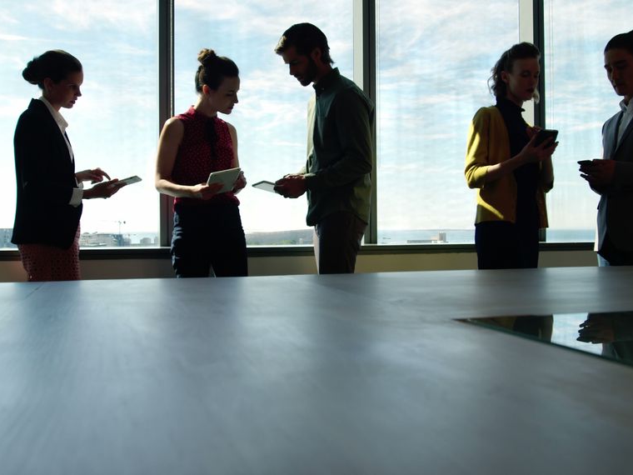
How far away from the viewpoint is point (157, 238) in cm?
386

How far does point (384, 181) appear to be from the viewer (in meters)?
4.24

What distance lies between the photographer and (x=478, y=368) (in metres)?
0.33

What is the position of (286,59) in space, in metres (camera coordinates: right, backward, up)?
(-0.11, -2.40, 0.68)

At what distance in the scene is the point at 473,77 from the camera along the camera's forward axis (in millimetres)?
4436

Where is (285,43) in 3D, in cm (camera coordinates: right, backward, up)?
(-12, -237, 73)

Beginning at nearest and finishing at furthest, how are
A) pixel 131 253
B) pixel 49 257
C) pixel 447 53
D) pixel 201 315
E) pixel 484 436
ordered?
pixel 484 436
pixel 201 315
pixel 49 257
pixel 131 253
pixel 447 53

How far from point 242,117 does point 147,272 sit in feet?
3.69

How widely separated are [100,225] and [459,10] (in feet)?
9.23

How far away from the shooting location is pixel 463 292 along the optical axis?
31.8 inches

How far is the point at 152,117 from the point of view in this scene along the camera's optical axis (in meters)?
3.87

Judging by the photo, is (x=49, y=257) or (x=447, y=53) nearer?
(x=49, y=257)

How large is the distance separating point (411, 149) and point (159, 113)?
167cm

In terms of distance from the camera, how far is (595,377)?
0.97 feet

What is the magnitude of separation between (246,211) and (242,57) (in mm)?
969

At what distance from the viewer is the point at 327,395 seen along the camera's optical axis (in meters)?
0.27

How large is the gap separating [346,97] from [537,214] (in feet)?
2.70

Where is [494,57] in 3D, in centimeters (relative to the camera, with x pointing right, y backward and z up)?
(129, -447, 131)

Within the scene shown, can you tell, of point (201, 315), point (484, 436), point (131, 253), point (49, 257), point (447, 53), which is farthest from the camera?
point (447, 53)

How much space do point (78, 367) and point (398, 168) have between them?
4.01 metres

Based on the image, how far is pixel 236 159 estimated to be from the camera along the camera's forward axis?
109 inches

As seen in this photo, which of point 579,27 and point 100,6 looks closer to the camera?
point 100,6
